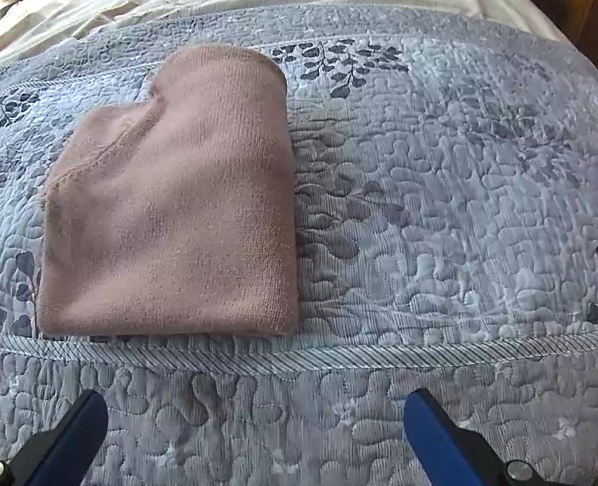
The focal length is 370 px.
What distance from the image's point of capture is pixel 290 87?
0.47 metres

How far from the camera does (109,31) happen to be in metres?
0.62

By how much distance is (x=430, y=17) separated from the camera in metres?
0.58

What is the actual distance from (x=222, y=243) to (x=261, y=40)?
45.4cm

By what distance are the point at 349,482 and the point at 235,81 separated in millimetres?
337

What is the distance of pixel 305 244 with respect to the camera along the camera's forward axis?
0.32 metres

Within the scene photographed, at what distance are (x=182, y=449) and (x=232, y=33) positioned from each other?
2.099 feet

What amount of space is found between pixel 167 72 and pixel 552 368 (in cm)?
46.1

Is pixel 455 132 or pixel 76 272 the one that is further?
pixel 455 132

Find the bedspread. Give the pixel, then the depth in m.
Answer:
[467, 210], 0.332 m

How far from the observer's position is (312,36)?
54.9cm

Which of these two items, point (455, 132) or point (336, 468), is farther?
point (455, 132)

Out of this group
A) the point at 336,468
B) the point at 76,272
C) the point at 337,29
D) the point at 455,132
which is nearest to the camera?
the point at 336,468

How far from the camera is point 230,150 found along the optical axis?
0.908 ft

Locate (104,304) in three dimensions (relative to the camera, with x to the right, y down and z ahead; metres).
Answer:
(-0.147, 0.044, 0.252)

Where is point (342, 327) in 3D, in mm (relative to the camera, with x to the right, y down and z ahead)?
(34, 64, 277)

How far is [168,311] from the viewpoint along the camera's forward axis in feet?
0.81

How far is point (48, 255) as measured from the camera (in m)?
0.26
